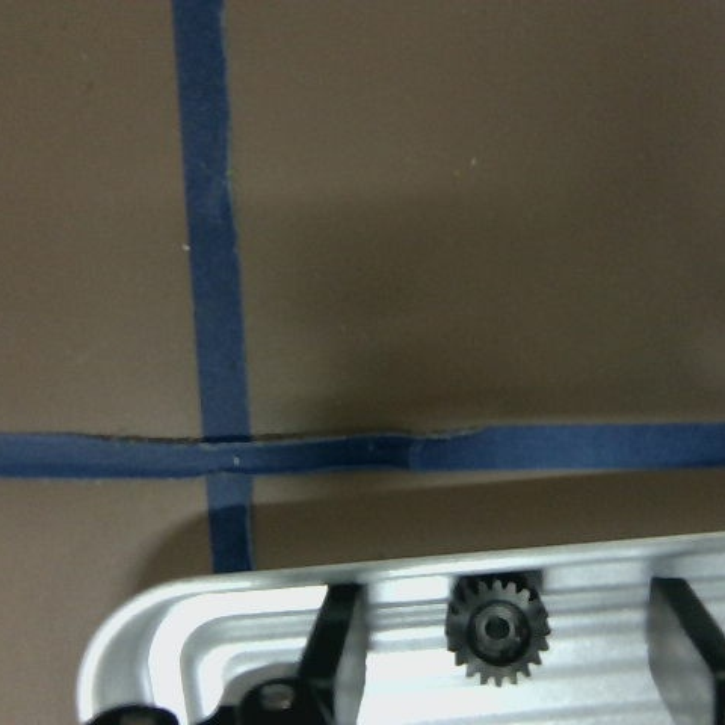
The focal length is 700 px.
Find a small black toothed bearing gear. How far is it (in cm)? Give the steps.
Pixel: (499, 630)
Endpoints: (497, 576), (497, 684)
Apparent size = 684 − 576 = 108 px
Real size ≈ 2.4 cm
Depth = focal length × real size / apparent size = 700 × 2.4 / 108 = 15.6 cm
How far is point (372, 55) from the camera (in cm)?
14.6
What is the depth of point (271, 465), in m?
0.160
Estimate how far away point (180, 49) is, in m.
0.146
